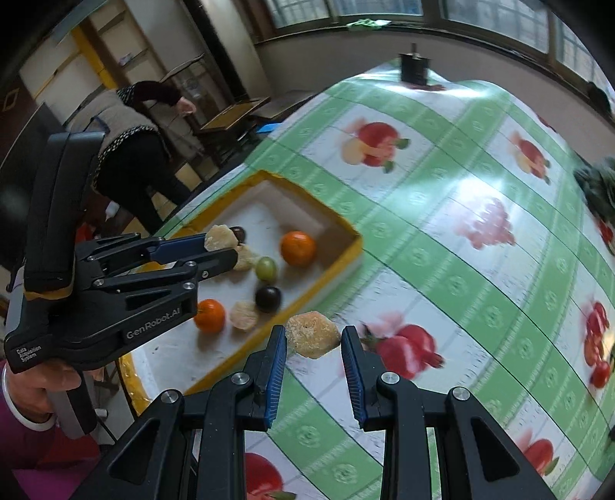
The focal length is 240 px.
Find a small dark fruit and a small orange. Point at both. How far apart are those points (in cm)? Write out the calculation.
Small dark fruit: pixel (268, 297), depth ≈ 22.3 cm
Small orange: pixel (298, 247), depth ≈ 22.8 cm
Gap in the image plane ≈ 5.6 cm
Depth gap = 22.8 - 22.3 = 0.5 cm
Total distance = √(gap in the image plane² + depth gap²) = √(5.6² + 0.5²) = 5.6 cm
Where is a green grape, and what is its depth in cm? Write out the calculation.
Position in the image: (265, 269)
Opposite edges: (266, 256), (266, 281)
Span in the image = 281 - 256 = 25 px
Actual span ≈ 2.6 cm
Distance from the camera = focal length · actual span / span in the image = 240 · 2.6 / 25 = 25.0 cm
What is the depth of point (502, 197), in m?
0.221
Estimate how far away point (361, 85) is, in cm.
31.5
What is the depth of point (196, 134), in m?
1.283
